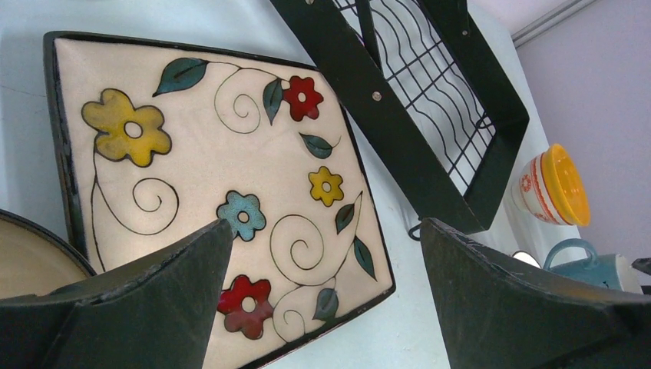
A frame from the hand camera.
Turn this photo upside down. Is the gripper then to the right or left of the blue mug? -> right
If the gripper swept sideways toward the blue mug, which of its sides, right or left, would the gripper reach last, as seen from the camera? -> right
